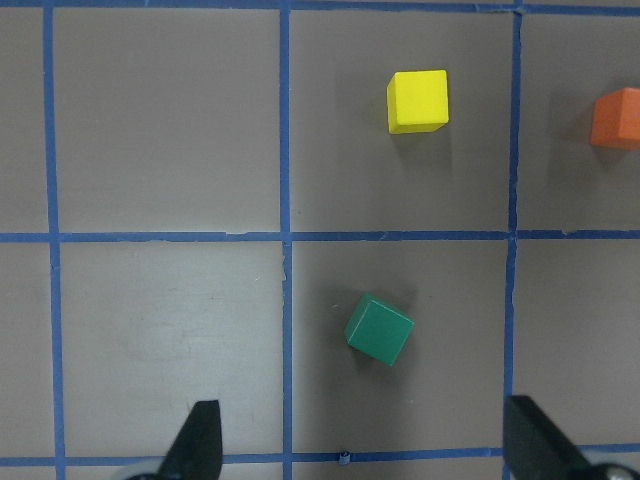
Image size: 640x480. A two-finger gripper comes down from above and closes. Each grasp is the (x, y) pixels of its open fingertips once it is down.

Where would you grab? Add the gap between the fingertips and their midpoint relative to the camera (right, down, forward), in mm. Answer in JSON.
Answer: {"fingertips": [[379, 82], [434, 143]], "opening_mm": 83, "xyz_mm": [85, -130, 468]}

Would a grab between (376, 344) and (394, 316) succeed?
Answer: No

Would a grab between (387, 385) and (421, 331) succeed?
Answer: No

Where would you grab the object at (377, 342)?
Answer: [[359, 357], [398, 296]]

